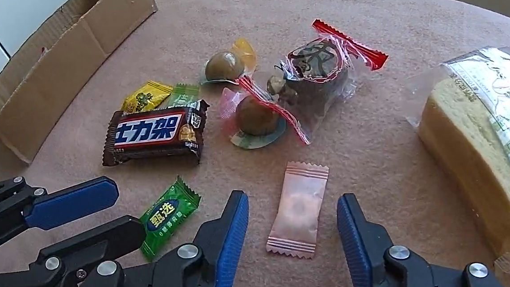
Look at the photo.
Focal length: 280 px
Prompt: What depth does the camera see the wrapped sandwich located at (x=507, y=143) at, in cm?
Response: 9.5

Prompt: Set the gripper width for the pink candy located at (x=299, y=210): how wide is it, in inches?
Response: 0.8

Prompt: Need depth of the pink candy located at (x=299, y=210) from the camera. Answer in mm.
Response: 129

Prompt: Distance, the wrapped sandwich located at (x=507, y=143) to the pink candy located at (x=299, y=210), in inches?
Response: 4.1

